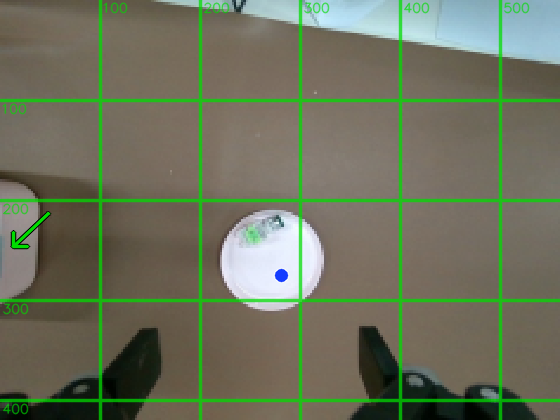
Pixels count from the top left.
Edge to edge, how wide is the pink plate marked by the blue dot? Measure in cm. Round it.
approximately 19 centimeters
